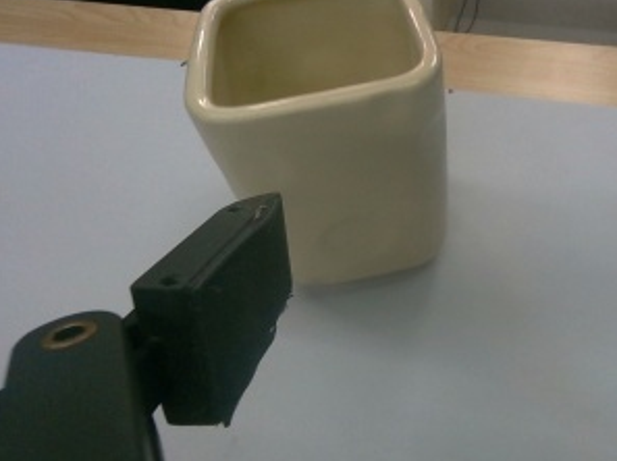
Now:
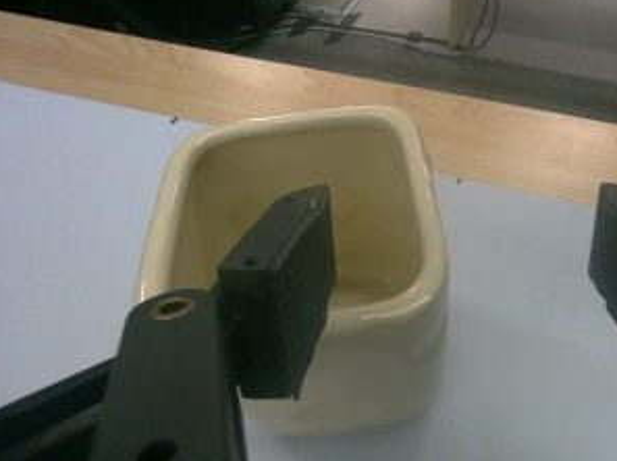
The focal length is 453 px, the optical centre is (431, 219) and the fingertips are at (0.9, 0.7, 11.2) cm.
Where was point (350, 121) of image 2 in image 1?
out of view
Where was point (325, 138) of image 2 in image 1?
[334, 0]
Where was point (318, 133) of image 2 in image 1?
out of view
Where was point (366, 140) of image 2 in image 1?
[370, 0]
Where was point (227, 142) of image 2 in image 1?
[250, 2]
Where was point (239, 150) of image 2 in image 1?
[260, 13]
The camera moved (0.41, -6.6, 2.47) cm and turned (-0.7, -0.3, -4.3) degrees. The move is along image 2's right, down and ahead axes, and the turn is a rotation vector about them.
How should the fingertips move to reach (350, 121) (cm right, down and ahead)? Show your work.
Same point in image 1: out of view, so can't triangulate
Depth: about 15.6 cm
Right of the camera = (x - centre x) * depth / focal length = (350 - 431) * 15.6 / 453 = -2.8 cm
Down from the camera = (y - centre y) * depth / focal length = (121 - 219) * 15.6 / 453 = -3.4 cm
From the fingertips = (right, down, depth) - fingertips = (-2.8, -3.4, 15.6) - (0.9, 0.7, 11.2) = (-3.7, -4.1, 4.4) cm
Is that point where the fingertips would close? no
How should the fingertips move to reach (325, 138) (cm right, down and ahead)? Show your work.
Same point in image 1: (334, 0)
Lens distortion: small
With the camera's turn undone = (334, 0) rotated by (0.7, 0.3, 4.3) degrees = (353, -13)
Shift in y = -13 - 138 = -151 px
Pixels from centre = -13 - 219 = -232 px
Depth = (focal length * move down - pixels from centre * move ahead) / shift = (453 * (-6.6) - (-232) * 2.47) / (-151) = (-2989.8 - (-573.04)) / (-151) = -2416.76 / (-151) = 16.0 cm
Right of the camera = (x - centre x) * depth / focal length = (325 - 431) * 16.0 / 453 = -3.7 cm
Down from the camera = (y - centre y) * depth / focal length = (138 - 219) * 16.0 / 453 = -2.9 cm
From the fingertips = (right, down, depth) - fingertips = (-3.7, -2.9, 16.0) - (0.9, 0.7, 11.2) = (-4.6, -3.6, 4.8) cm
Is that point where the fingertips would close? no
